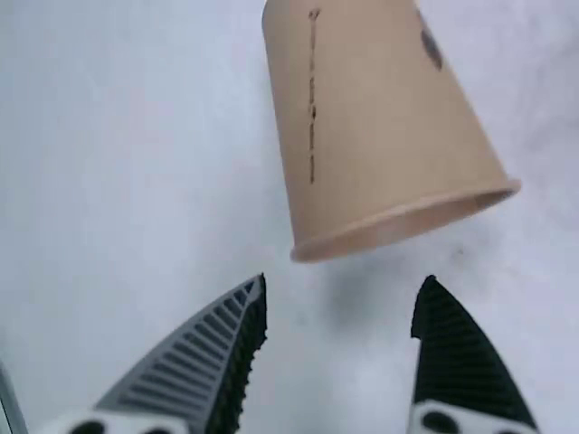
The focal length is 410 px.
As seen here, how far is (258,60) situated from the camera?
20.2cm

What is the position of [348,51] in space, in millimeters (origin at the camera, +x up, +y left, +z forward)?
(44, -18, 112)

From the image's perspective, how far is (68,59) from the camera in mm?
290

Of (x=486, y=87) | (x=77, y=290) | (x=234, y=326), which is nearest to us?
(x=234, y=326)

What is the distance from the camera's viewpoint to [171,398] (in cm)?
8.6

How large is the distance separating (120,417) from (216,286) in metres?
0.153

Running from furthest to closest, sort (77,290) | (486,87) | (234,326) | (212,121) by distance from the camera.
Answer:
(77,290) > (212,121) > (486,87) > (234,326)

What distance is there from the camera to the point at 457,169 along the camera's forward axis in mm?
102

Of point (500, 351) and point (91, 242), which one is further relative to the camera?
point (91, 242)

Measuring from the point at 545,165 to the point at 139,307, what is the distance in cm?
23.5

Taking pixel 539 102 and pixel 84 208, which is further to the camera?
pixel 84 208

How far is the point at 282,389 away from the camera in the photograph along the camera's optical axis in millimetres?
214

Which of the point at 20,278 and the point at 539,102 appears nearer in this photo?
the point at 539,102

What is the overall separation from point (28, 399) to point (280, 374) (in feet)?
0.898

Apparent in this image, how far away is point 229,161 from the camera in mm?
218

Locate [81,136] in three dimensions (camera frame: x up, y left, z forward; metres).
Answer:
(0.053, 0.139, 0.288)

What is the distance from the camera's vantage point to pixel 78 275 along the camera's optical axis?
0.993ft

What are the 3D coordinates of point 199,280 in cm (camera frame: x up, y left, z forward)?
(-3.9, 4.7, 23.7)

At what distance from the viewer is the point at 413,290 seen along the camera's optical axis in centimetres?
17.1

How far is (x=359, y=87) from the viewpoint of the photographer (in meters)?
0.109

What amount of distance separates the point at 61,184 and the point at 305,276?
208mm

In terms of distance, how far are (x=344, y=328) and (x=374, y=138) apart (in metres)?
0.113

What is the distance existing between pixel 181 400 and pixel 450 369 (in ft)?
0.191
